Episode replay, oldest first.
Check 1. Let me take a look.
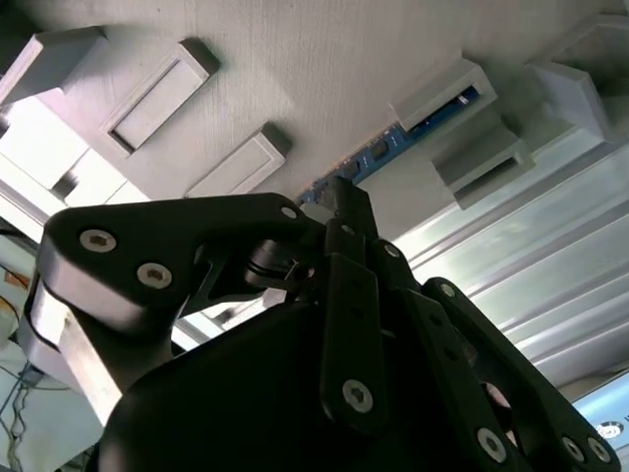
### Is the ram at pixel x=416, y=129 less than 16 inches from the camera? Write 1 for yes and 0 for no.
1

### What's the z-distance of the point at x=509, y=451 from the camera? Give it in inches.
2.7

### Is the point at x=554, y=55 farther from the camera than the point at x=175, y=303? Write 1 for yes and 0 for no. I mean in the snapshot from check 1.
1

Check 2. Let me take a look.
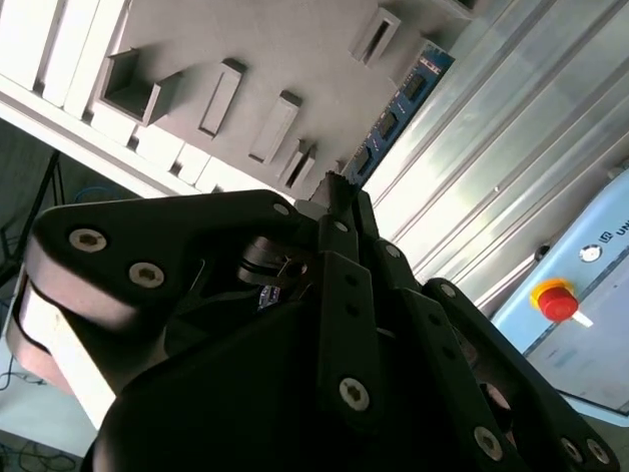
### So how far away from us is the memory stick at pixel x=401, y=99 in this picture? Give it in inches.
6.0

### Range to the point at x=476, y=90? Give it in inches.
11.6

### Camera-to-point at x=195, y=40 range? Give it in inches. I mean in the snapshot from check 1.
6.5

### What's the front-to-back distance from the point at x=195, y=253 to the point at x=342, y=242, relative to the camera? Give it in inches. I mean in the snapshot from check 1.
1.0

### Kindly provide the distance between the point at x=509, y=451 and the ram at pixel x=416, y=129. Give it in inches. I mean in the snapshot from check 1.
4.8

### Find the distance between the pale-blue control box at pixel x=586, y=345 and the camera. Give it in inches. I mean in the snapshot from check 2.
15.2

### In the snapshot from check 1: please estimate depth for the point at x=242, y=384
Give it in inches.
2.7

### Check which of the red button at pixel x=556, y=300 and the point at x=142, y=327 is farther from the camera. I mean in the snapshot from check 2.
red button at pixel x=556, y=300

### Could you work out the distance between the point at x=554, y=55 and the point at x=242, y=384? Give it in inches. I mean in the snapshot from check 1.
6.8

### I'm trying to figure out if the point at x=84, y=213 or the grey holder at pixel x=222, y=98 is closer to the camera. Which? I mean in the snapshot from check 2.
point at x=84, y=213

